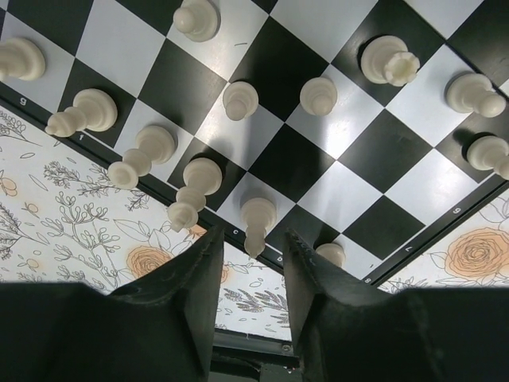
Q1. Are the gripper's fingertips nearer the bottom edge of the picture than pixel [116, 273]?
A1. No.

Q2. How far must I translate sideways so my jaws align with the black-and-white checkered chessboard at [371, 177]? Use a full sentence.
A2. Centering the tool tip on the black-and-white checkered chessboard at [371, 177] calls for a sideways translation of 5.9 cm to the right.

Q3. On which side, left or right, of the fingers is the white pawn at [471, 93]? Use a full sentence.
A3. To bring the tool in line with the white pawn at [471, 93], nudge it right.

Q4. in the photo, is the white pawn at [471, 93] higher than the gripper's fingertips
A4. Yes.

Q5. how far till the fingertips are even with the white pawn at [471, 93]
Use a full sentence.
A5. The forward distance from the fingertips along the gripper's axis to the white pawn at [471, 93] is 2.6 cm.

